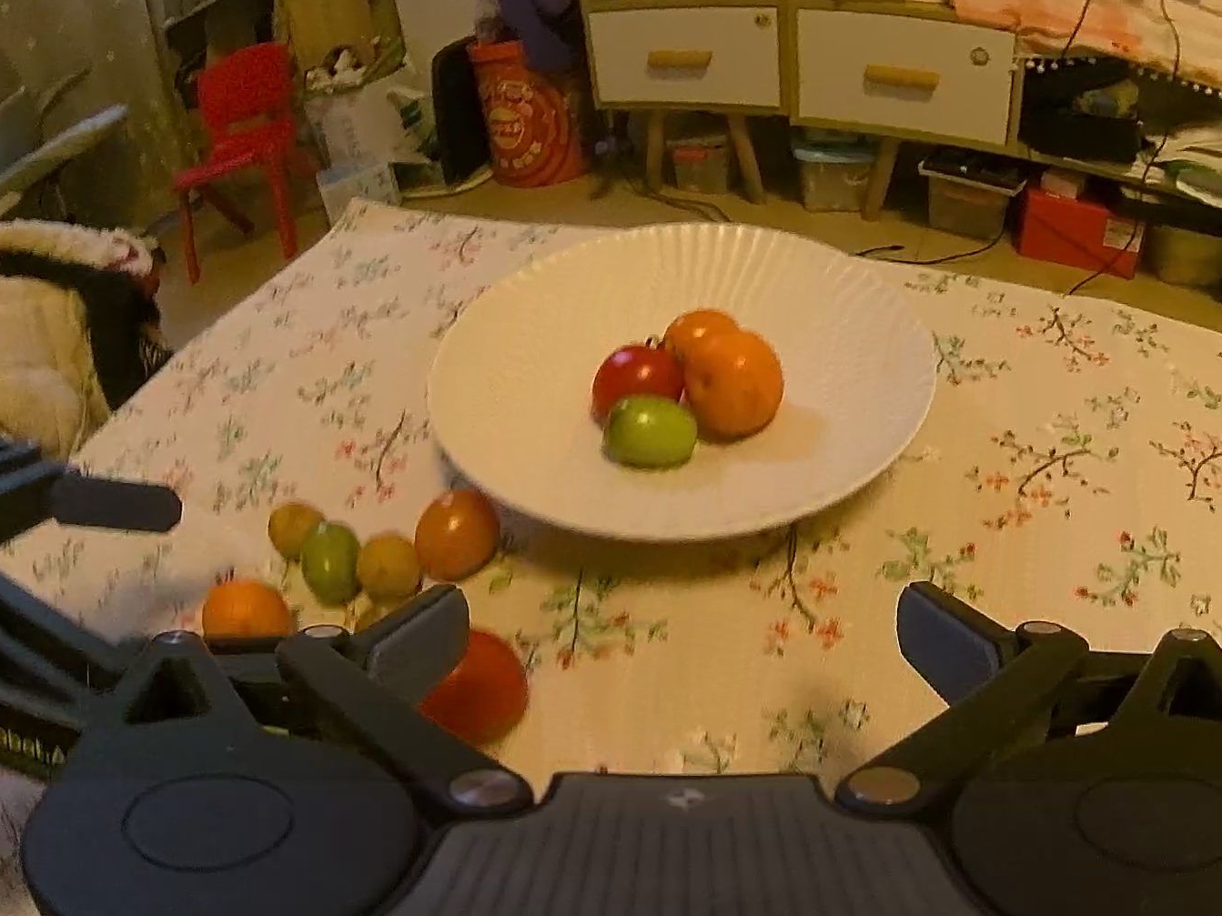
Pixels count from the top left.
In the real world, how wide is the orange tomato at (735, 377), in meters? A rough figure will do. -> 0.04m
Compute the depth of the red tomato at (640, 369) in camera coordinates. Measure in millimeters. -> 274mm
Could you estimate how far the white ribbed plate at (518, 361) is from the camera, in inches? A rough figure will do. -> 12in
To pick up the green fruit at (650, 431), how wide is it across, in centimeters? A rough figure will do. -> 4cm
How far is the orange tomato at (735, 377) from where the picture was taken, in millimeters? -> 261mm
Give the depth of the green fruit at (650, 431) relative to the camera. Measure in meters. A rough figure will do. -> 0.25m
